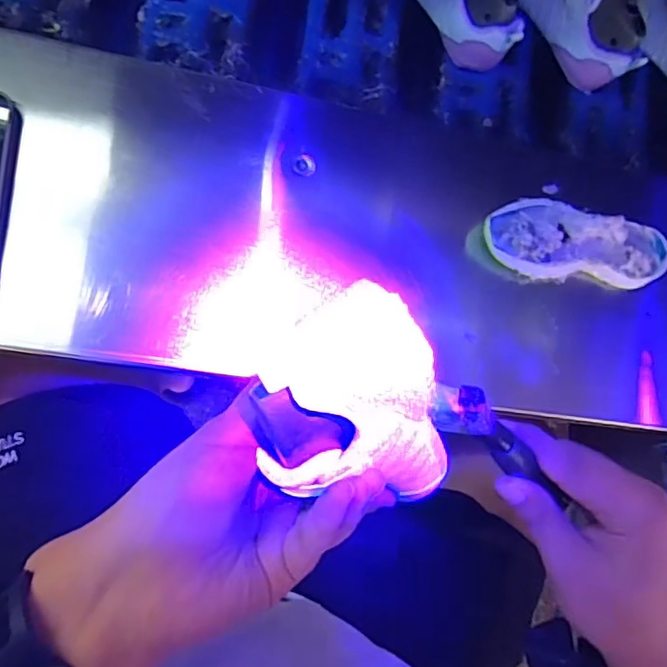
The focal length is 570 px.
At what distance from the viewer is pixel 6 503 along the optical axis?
53.2 cm

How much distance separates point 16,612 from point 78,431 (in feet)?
1.15

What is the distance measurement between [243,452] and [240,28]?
41.8 cm

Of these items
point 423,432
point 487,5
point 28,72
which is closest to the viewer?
point 423,432

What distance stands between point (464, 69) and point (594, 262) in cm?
23.3

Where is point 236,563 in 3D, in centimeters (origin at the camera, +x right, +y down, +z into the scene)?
(-4.3, 10.2, 26.4)

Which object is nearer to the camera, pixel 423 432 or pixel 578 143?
pixel 423 432

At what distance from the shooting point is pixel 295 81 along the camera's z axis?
1.709 feet

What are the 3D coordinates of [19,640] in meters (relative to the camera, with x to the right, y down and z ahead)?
(-0.116, 0.113, 0.222)

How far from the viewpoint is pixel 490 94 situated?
1.829ft

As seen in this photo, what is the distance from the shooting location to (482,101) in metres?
0.56

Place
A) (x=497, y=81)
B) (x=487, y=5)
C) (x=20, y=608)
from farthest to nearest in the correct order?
(x=497, y=81)
(x=487, y=5)
(x=20, y=608)

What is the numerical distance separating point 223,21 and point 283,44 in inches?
2.27

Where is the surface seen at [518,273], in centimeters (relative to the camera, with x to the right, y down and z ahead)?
(16.1, -5.3, 48.8)

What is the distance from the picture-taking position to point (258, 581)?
10.39 inches

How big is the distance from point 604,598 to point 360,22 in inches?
20.38

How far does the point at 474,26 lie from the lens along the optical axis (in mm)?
507

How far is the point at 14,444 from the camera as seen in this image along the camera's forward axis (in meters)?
0.52

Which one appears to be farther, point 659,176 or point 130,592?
point 659,176

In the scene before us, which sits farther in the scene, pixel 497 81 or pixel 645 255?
pixel 497 81

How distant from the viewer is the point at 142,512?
9.74 inches

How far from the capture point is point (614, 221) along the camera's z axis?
18.72 inches

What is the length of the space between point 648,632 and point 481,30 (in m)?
0.48
